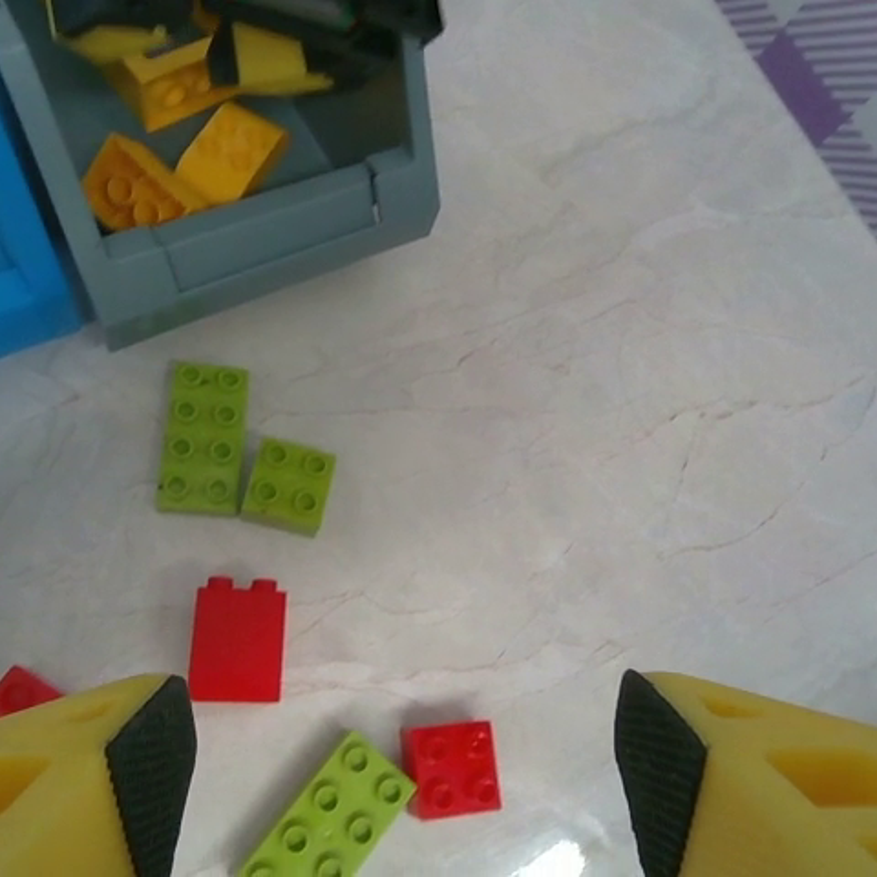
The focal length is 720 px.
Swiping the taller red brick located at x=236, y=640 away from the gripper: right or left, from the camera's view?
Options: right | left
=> left
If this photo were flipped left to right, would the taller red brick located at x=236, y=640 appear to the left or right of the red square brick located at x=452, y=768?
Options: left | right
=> right
